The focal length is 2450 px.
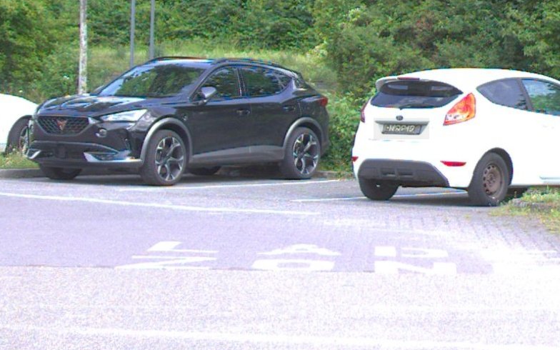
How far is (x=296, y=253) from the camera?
18266 millimetres

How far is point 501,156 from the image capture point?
83.6ft

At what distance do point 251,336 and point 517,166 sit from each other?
13.3 meters

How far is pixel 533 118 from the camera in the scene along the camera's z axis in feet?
85.2

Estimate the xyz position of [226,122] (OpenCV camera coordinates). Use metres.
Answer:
(-0.65, -0.63, 29.68)

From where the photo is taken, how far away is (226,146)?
29624mm

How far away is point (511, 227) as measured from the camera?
22.2 meters

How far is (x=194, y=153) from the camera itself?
1141 inches

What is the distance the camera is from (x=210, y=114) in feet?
95.3

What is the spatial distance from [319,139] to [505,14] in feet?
20.6

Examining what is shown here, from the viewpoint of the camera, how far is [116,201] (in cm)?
2520

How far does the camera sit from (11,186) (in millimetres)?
27413

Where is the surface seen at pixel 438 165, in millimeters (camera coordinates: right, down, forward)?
(1657, -101, 25637)

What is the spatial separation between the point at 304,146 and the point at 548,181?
5094 millimetres

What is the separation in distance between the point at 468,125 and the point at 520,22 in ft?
35.2

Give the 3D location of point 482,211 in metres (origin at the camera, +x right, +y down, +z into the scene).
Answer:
(2.03, 0.37, 24.60)

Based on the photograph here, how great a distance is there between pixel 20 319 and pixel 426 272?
4164 mm

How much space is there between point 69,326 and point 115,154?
614 inches
